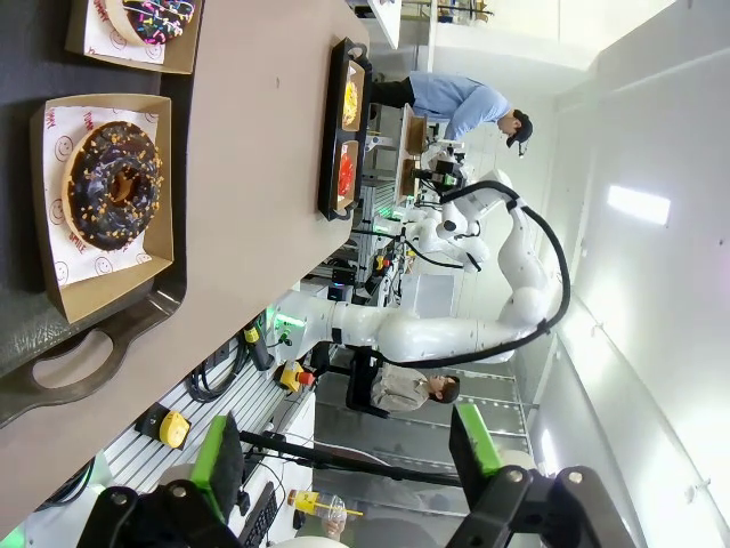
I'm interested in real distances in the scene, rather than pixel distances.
Distance (the point at [642, 88], the point at [564, 384]):
2.8 metres
farther from camera (the point at [642, 88] vs the point at [564, 384]):
The point at [564, 384]
depth of the point at [303, 283]:
2.7 metres
which farther the point at [17, 277] or the point at [512, 40]:
The point at [512, 40]
distance camera to the point at [566, 61]:
3.6 metres
